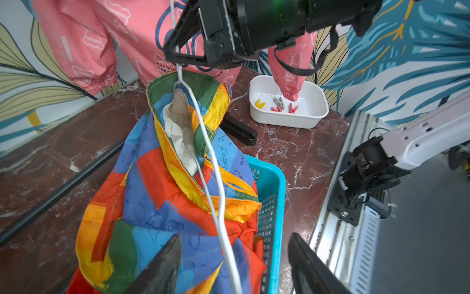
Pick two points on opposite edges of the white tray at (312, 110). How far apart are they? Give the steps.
True size ≈ 25.3 cm
Edge pixels: (249, 97), (328, 107)
Apparent size = √((328 - 249)² + (107 - 97)²) = 80 px
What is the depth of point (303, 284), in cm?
7.8
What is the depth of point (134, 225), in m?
0.205
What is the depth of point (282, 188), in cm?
31.4
